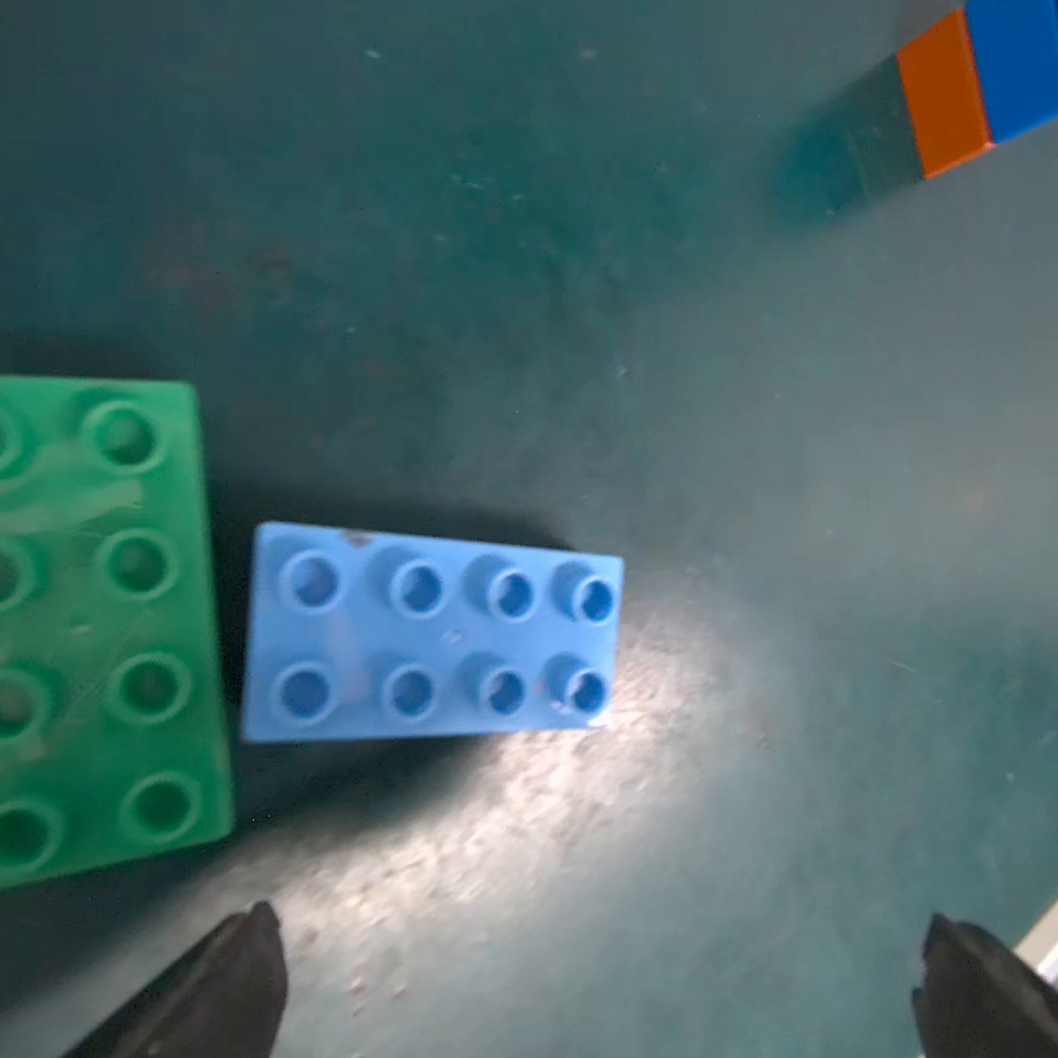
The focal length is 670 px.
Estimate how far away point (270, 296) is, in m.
0.11
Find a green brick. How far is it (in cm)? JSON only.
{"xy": [56, 489], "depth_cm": 8.7}
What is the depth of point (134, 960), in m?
0.11
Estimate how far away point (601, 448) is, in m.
0.14
